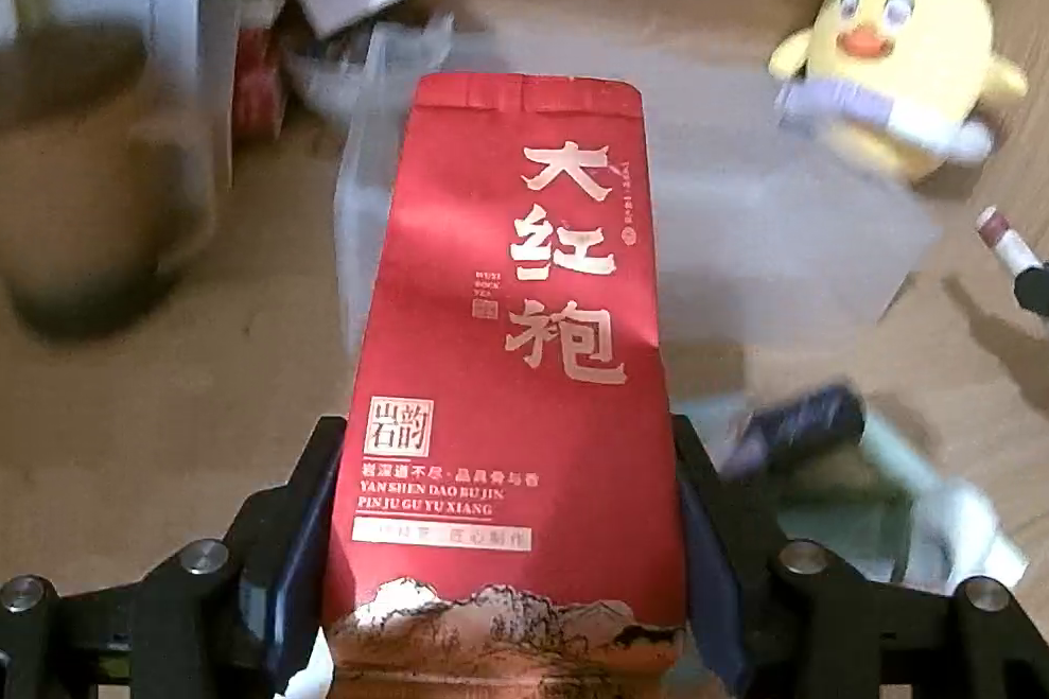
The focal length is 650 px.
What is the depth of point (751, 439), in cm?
21.0
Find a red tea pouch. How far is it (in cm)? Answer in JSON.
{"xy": [508, 531], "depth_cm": 9.0}
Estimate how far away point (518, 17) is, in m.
0.45
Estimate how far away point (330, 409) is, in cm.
23.7
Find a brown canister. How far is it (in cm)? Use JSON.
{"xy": [60, 128], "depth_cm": 18.2}
